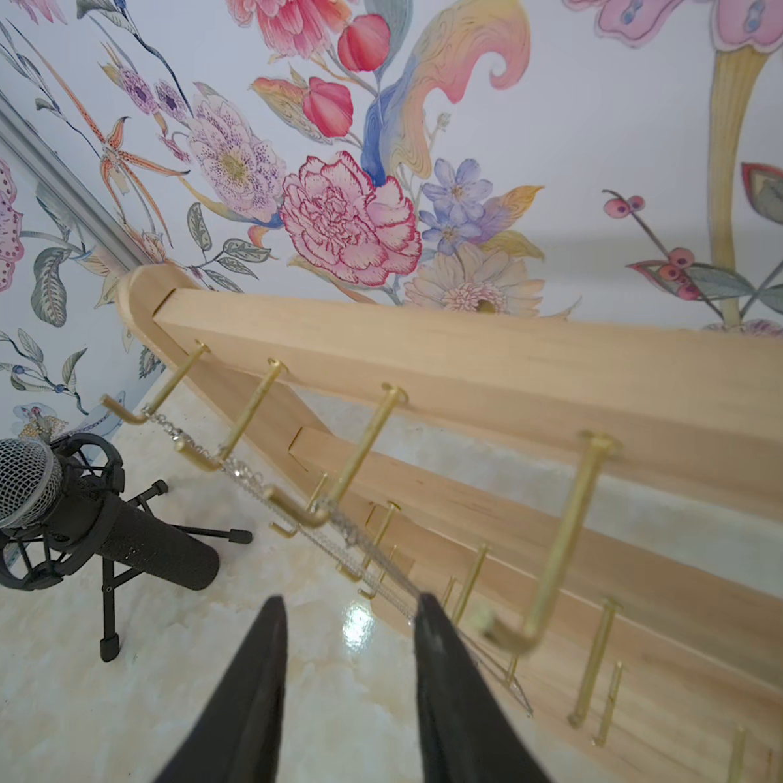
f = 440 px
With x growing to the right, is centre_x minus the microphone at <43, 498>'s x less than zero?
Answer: No.
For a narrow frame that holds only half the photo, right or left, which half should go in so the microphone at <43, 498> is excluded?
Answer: Right.
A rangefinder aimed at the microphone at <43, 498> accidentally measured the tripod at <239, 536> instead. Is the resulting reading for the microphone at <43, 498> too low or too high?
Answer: Too high.
